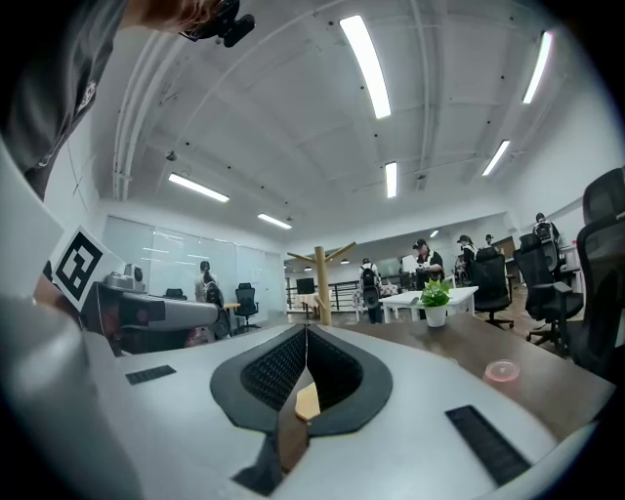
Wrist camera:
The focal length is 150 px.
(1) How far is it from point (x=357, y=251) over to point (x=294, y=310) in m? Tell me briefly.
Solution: From point (x=357, y=251) to point (x=294, y=310) it is 3.25 m.
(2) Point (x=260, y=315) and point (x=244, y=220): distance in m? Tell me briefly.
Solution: The distance separating point (x=260, y=315) and point (x=244, y=220) is roughly 3.04 m.
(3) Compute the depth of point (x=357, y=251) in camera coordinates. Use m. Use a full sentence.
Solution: From the look of it, point (x=357, y=251) is 5.34 m from the camera.
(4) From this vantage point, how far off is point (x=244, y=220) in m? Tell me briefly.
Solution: From the lens, point (x=244, y=220) is about 4.48 m away.
